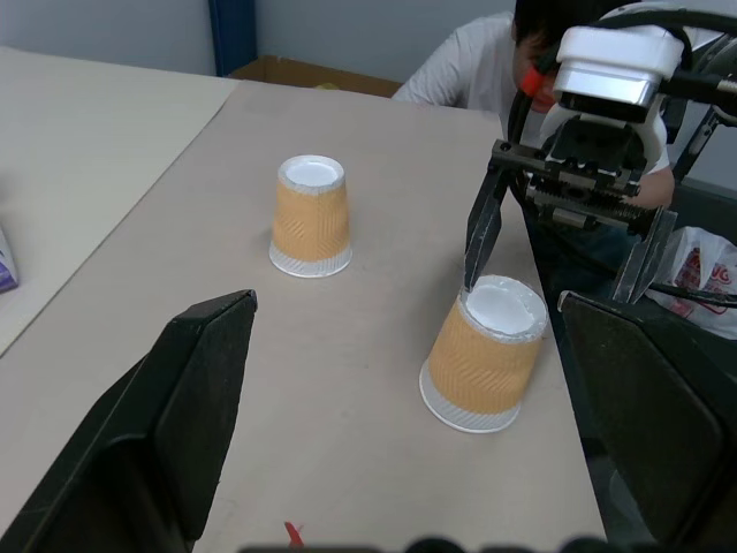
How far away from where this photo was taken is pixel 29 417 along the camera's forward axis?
10.60 inches

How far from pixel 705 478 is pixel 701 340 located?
24 millimetres

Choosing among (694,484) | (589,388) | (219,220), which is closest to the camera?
(694,484)

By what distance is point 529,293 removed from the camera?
269 millimetres

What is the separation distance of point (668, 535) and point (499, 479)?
0.709ft

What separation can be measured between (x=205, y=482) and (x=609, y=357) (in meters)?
0.073

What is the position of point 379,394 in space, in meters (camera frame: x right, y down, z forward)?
(0.007, 0.075, 0.302)

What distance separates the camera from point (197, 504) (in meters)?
0.070

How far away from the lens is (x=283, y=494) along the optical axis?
0.815ft

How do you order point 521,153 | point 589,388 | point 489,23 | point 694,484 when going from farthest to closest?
1. point 489,23
2. point 521,153
3. point 589,388
4. point 694,484

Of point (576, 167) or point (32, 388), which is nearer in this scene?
point (576, 167)

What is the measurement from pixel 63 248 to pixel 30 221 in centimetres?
5.7

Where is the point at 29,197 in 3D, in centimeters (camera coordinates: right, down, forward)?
(-32.7, -8.1, 43.1)

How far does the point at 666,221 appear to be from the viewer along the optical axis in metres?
0.220

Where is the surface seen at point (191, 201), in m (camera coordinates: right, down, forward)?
(-0.175, -0.080, 0.449)

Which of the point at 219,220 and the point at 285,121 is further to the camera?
the point at 285,121

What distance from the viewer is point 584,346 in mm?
92

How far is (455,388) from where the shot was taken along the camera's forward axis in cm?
27.6

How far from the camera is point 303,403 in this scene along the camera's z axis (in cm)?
29.1

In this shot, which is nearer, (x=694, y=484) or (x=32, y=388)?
(x=694, y=484)

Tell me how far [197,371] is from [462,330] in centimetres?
20.5

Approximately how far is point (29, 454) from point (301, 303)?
19.2 centimetres

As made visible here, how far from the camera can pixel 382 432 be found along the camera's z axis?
11.12 inches
